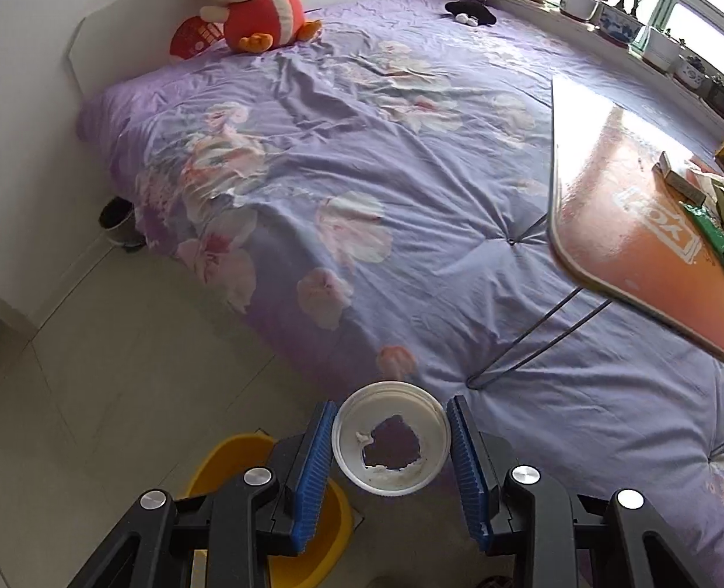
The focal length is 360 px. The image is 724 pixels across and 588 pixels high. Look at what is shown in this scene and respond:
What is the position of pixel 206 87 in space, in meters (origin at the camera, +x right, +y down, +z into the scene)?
(-0.380, -0.494, 0.696)

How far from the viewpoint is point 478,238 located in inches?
20.29

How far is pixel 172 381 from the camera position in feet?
2.809

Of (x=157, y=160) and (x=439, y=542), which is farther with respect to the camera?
(x=439, y=542)

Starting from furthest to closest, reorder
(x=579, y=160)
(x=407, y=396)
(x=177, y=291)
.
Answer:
(x=177, y=291), (x=579, y=160), (x=407, y=396)

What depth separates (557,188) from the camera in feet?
0.662

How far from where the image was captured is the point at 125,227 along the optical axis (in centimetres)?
95.5

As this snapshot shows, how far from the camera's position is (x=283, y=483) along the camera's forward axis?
3.06 inches

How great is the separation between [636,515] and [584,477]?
14.52 inches

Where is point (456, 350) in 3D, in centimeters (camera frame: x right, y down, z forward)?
(11.2, 6.7, 41.3)

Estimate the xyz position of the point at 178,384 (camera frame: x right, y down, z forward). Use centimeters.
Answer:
(-50.0, 23.2, 85.3)

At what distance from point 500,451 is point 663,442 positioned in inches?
18.68

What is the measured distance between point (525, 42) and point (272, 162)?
4.438 feet

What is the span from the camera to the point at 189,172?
1.762 feet

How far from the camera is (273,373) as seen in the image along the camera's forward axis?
2.881ft

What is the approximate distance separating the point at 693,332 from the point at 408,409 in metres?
0.187

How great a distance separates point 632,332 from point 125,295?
131.2cm

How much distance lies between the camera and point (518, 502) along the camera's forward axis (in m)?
0.065

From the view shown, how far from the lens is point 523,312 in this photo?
1.415 feet

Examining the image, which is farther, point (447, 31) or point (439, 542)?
point (447, 31)

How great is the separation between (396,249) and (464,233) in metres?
0.116

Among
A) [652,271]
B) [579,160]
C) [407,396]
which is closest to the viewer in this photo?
[407,396]

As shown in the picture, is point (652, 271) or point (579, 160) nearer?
point (652, 271)
